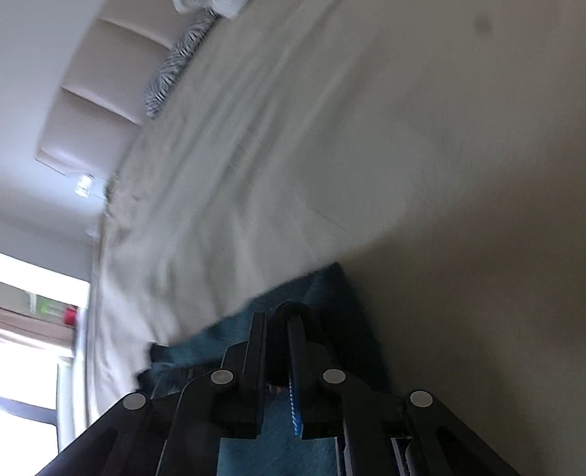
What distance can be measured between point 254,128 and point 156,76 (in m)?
1.18

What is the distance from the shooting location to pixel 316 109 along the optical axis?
0.20 m

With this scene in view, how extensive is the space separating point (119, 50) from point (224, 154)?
1.42 metres

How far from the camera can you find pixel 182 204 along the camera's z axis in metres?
0.36

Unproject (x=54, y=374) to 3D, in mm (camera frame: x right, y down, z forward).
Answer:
(-2060, 1169, 1600)

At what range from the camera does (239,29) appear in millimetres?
517

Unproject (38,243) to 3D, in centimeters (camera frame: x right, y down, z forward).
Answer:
(-187.6, 1.6, 148.4)

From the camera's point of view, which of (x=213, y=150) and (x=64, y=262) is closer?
(x=213, y=150)

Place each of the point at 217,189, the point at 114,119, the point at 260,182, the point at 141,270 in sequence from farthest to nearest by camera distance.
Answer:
the point at 114,119 > the point at 141,270 > the point at 217,189 > the point at 260,182

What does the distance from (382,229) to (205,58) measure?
82.8cm

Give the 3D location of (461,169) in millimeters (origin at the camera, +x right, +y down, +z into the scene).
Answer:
(78, -32, 113)

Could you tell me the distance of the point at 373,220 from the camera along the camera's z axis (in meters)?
0.14

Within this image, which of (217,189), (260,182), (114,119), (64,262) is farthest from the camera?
(64,262)

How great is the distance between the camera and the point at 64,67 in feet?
3.24

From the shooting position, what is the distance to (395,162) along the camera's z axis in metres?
0.14

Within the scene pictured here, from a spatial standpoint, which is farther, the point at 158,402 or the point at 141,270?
the point at 141,270

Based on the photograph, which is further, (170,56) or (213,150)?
(170,56)

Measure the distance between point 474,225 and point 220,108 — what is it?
14.84 inches

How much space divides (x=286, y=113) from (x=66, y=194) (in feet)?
6.70

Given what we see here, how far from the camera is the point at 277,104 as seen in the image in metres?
0.25

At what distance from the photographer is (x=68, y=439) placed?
1.23 m

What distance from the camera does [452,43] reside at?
0.12 metres

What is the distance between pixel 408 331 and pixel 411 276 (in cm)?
2.4
